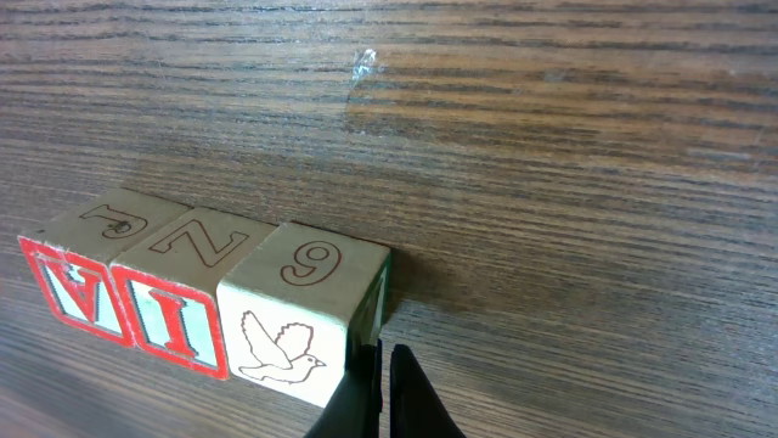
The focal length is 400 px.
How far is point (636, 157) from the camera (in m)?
0.072
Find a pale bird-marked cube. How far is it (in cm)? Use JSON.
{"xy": [300, 293], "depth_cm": 8.1}
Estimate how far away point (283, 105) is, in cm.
9.0
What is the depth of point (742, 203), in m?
0.071
